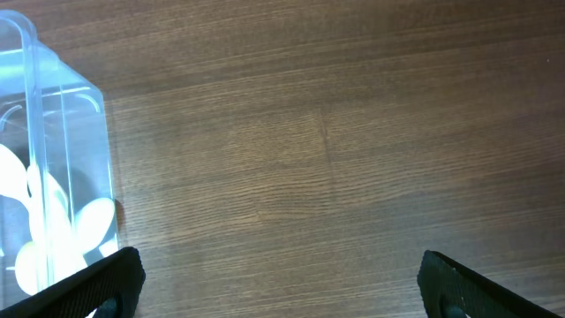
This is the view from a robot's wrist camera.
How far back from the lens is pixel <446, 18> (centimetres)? About 31 centimetres.
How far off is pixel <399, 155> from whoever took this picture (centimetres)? About 28 centimetres.
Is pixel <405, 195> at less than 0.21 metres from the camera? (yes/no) No.
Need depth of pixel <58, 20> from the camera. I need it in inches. About 12 inches.
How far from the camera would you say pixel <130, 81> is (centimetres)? About 29 centimetres.
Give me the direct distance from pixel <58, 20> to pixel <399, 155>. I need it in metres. About 0.38 metres.
